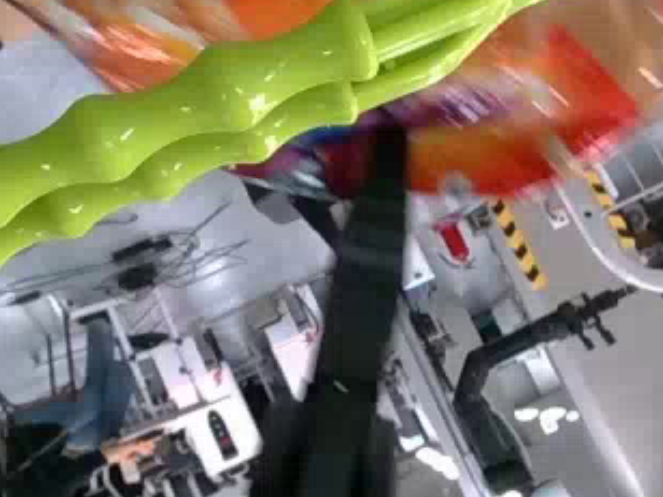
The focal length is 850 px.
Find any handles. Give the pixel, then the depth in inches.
(113, 143), 5 in
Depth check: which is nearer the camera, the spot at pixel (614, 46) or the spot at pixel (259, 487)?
The spot at pixel (614, 46).
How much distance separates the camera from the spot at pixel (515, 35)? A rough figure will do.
9 in.
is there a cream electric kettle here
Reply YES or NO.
NO.
